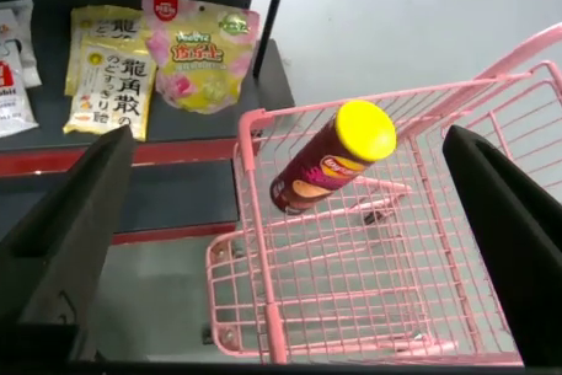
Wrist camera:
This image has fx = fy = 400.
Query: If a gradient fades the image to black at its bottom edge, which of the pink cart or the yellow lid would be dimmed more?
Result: the pink cart
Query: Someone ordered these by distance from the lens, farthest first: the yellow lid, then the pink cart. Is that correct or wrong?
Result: wrong
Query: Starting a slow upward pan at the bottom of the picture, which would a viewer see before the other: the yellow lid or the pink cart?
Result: the pink cart
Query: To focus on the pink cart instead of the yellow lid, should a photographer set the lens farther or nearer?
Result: farther
